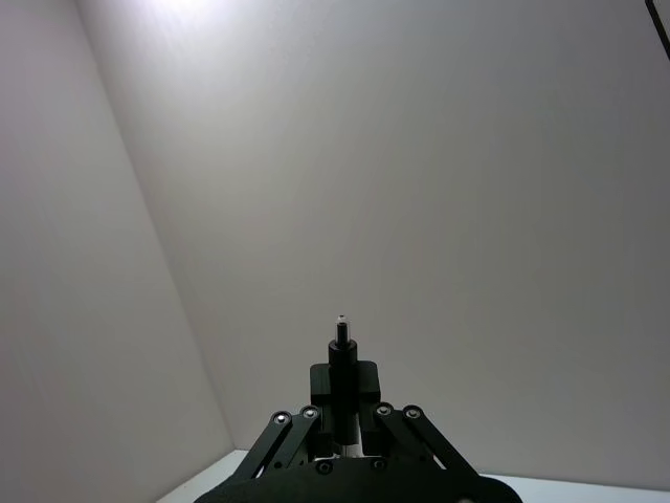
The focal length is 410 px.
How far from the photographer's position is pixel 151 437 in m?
0.77

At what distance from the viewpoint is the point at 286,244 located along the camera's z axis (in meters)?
0.65

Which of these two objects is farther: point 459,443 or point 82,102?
point 82,102

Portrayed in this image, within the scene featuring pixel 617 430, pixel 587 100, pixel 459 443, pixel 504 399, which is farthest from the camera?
pixel 459 443

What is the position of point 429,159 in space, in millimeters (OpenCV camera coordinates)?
(112, -104, 466)

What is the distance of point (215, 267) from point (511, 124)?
0.59 meters

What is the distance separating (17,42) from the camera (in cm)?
71.2

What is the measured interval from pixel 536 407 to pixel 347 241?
0.993 feet

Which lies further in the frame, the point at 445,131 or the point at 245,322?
the point at 245,322

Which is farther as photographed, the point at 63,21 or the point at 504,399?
the point at 63,21

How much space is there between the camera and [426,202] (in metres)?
0.48

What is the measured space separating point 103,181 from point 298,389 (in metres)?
0.55

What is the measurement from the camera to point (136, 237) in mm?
829

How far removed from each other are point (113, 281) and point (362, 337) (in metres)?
0.50

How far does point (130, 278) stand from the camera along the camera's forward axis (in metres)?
0.80

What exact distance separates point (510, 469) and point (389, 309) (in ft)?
0.78

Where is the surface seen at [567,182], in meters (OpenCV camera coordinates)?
(0.219, -0.064, 0.379)

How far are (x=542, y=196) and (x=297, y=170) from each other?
13.03 inches

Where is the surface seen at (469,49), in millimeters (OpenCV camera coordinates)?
(139, -203, 410)

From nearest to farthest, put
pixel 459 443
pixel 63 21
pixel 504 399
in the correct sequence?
pixel 504 399, pixel 459 443, pixel 63 21

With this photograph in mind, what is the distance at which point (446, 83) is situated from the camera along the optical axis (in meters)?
0.43

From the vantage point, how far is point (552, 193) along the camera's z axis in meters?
0.39

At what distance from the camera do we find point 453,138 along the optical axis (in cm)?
44.2
